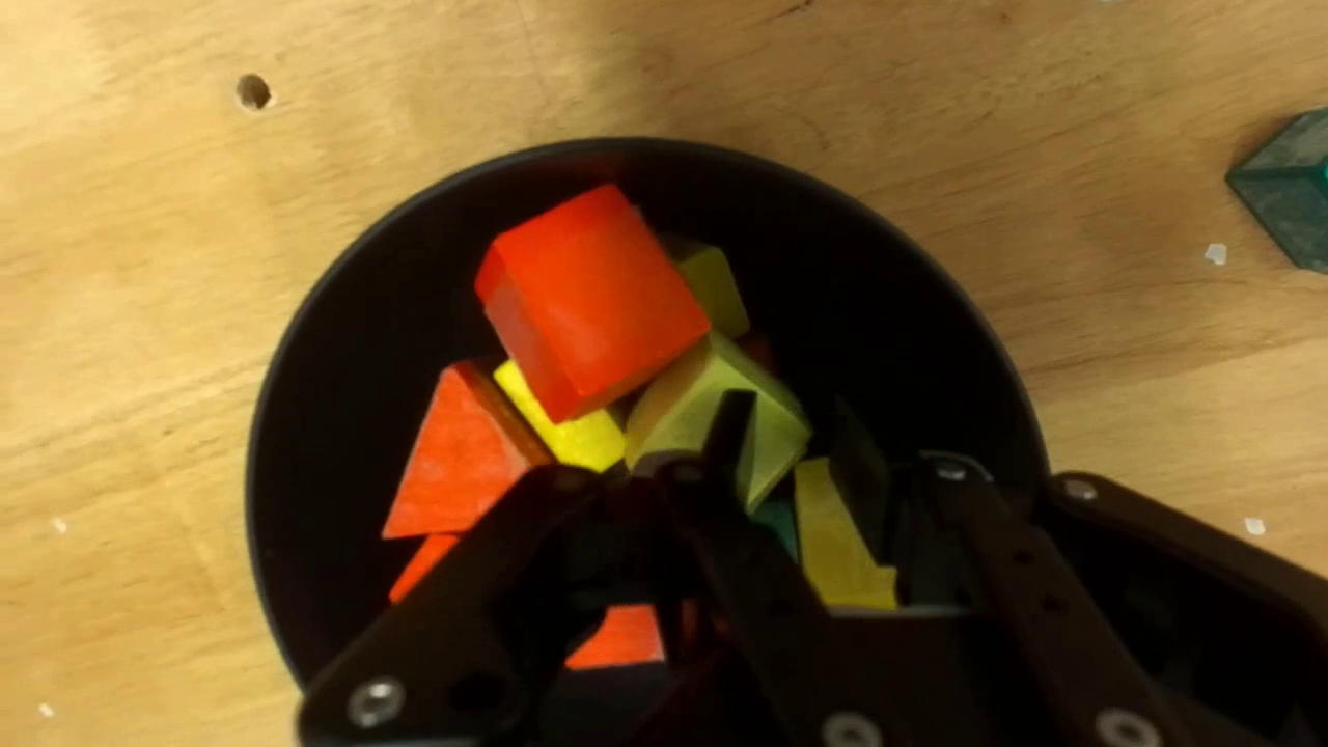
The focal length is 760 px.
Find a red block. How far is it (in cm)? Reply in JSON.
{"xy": [592, 309], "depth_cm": 15.2}
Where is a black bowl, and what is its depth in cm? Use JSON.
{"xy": [883, 340], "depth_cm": 17.6}
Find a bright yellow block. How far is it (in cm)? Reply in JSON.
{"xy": [583, 439], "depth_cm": 17.4}
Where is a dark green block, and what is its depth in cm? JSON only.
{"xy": [1279, 180], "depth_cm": 17.5}
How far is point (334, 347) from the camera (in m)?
0.17
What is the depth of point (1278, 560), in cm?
10.5
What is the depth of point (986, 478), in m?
0.13
